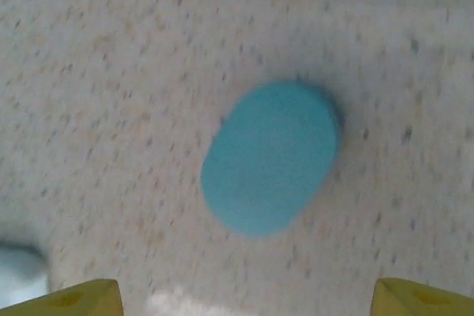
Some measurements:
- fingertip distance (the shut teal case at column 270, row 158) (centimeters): 6.0
